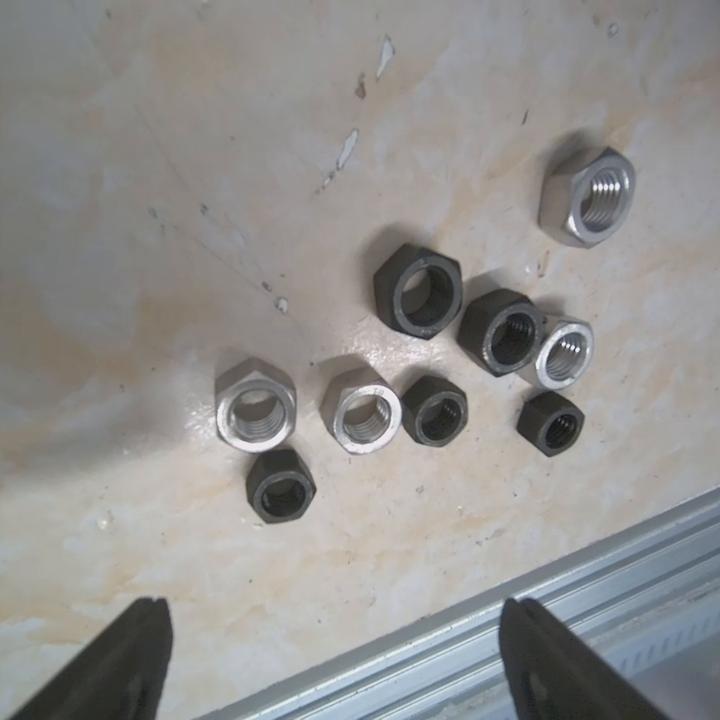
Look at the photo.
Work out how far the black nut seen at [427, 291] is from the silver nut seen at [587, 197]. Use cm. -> 5.9
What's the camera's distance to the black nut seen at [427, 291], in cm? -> 12.4
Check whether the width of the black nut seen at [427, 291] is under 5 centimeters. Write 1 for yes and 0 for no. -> 1
